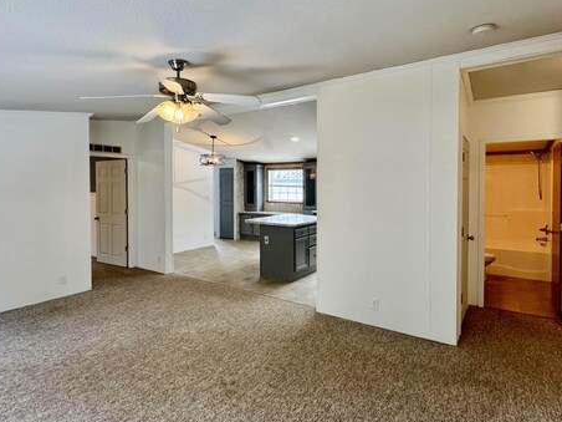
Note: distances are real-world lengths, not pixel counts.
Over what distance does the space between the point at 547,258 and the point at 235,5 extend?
591 centimetres

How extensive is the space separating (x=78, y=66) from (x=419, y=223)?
3233mm

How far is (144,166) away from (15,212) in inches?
79.7

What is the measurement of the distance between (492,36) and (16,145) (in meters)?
5.13

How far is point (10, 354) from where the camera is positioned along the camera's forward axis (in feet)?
10.3

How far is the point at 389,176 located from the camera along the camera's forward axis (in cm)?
333

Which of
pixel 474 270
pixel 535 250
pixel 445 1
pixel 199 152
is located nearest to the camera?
pixel 445 1

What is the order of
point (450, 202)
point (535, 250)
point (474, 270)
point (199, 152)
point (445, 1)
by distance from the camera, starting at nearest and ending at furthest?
point (445, 1)
point (450, 202)
point (474, 270)
point (535, 250)
point (199, 152)

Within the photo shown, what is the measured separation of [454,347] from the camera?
3067mm

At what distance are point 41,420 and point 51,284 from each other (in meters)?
2.82

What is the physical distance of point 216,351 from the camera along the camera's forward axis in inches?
122

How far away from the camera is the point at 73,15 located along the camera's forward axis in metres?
1.95

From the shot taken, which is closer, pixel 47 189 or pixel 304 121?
pixel 47 189

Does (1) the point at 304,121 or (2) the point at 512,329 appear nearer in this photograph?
(2) the point at 512,329

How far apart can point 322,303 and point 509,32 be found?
296cm

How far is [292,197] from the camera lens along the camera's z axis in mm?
9623

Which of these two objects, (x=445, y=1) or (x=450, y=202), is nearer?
(x=445, y=1)

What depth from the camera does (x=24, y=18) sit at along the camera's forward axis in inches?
77.2

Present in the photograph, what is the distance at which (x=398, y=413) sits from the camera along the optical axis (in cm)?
224

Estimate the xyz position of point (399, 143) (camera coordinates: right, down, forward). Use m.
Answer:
(1.13, -0.64, 3.25)

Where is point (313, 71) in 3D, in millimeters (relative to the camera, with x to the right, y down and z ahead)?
(315, -1329, 3229)

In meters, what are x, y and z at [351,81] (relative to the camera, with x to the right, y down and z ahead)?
(0.72, -1.33, 3.48)

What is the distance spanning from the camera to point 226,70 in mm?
3095
